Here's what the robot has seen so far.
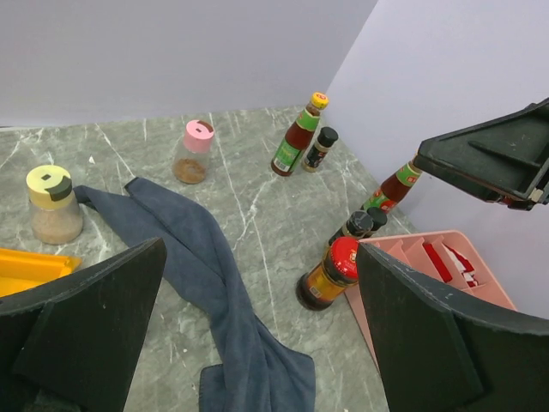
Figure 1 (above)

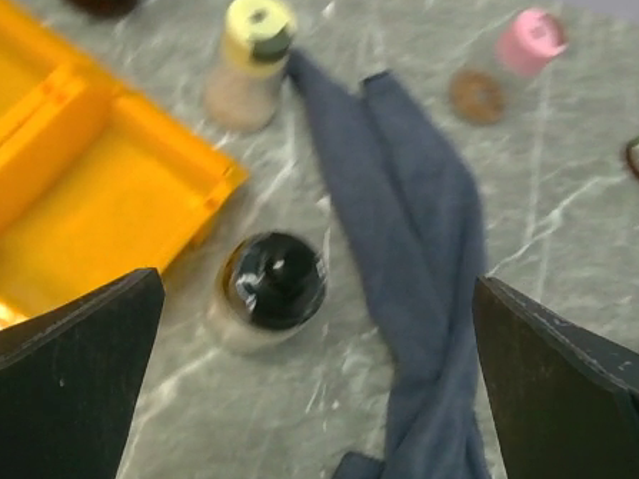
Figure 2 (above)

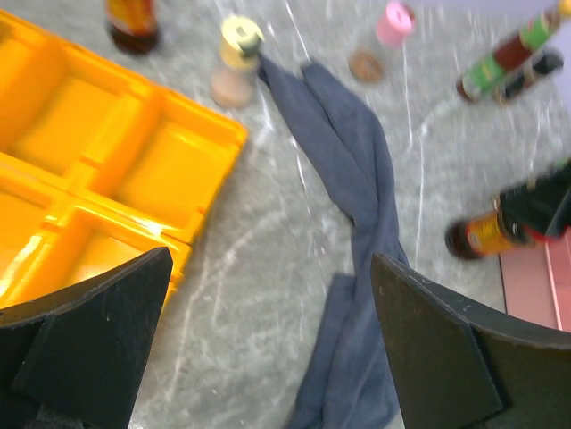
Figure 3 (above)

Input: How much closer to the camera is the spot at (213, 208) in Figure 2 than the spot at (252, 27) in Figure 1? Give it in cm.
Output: 30.2
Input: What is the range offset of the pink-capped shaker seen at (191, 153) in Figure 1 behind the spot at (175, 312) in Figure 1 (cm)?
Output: 9.7
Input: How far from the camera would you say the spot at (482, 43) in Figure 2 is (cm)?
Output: 57.3
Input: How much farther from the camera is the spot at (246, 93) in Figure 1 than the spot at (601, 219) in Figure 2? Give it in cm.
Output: 24.6
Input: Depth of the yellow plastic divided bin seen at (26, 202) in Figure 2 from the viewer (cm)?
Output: 38.4
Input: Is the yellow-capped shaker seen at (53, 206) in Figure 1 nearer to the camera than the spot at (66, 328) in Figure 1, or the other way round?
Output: spot at (66, 328) in Figure 1
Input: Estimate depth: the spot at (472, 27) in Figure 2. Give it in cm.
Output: 57.4
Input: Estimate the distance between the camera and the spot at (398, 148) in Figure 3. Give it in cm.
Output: 54.4
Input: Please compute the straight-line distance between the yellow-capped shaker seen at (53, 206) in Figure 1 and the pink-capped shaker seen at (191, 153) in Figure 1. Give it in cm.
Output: 22.5
